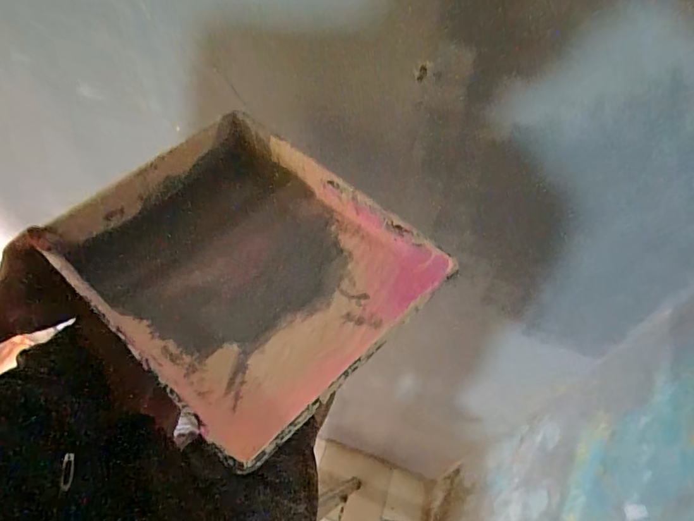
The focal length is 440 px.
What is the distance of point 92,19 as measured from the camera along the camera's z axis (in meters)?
0.682

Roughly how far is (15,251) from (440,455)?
1.718 m

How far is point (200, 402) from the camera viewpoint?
386 millimetres

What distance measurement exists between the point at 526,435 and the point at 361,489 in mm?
1179

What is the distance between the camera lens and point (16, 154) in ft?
3.845

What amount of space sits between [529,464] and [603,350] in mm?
403

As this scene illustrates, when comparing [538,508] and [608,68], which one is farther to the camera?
[538,508]

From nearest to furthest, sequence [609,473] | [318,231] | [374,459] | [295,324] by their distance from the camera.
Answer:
1. [295,324]
2. [318,231]
3. [609,473]
4. [374,459]

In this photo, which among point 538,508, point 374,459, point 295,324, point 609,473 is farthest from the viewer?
point 374,459

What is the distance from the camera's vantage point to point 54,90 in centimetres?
84.5

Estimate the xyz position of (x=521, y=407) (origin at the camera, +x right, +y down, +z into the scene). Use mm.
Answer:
(483, 406, 1218)

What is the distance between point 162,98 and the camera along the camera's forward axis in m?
0.785

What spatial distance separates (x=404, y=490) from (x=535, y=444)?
1.134 m

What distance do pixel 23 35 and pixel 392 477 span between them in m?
2.063

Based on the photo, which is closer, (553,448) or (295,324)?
(295,324)

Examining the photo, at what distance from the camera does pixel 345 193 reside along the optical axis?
513 millimetres

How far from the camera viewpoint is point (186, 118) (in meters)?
0.815

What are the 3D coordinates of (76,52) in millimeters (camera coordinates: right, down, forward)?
(-461, -355, 751)

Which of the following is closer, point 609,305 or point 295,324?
point 295,324

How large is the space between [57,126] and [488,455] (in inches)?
59.45

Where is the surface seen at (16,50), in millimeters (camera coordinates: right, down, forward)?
(-584, -370, 779)

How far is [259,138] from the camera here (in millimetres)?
553

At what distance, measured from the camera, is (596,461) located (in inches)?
30.33
